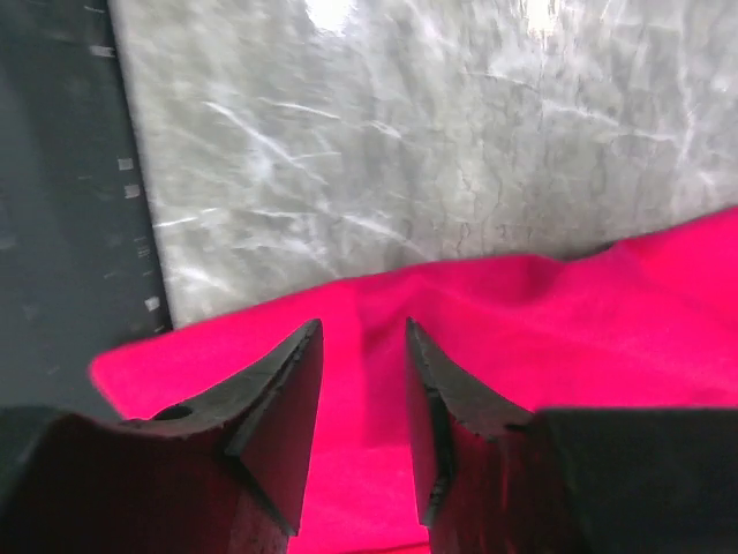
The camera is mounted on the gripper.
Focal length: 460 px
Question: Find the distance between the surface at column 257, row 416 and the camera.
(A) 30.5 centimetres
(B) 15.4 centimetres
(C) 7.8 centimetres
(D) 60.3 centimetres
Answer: (C) 7.8 centimetres

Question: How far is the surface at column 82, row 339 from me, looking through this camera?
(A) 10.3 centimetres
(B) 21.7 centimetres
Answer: (B) 21.7 centimetres

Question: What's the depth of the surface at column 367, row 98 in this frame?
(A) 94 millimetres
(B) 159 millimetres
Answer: (B) 159 millimetres

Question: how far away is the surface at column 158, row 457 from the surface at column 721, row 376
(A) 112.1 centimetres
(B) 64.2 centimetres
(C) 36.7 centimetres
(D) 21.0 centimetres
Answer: (D) 21.0 centimetres

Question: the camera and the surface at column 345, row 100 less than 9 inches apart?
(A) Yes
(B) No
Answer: (A) Yes

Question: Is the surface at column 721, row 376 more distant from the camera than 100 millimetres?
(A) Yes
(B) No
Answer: (A) Yes

